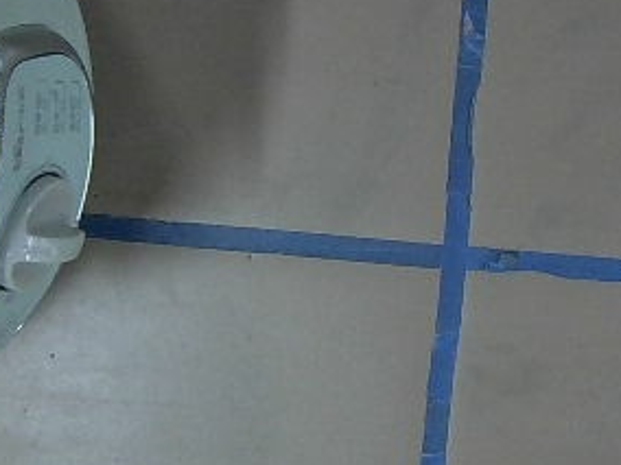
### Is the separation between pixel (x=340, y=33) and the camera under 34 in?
Yep

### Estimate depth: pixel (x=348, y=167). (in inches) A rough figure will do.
16

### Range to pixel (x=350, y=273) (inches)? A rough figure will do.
16

